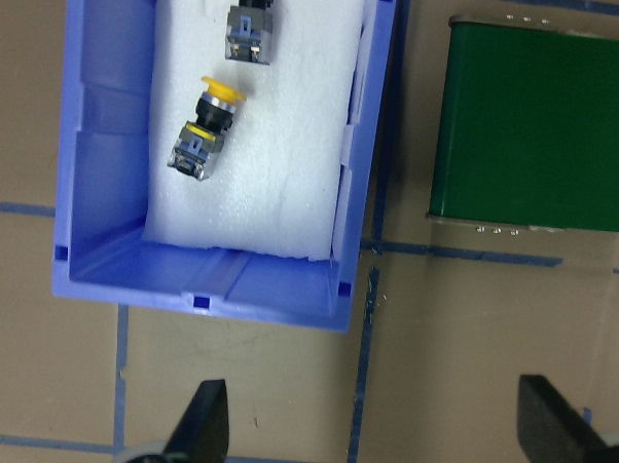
[INFO] TCP to the white foam at pixel (265, 201) along tool axis: 267 mm.
[INFO] TCP correction for the white foam at pixel (265, 201): Left by 73 mm, then up by 42 mm.
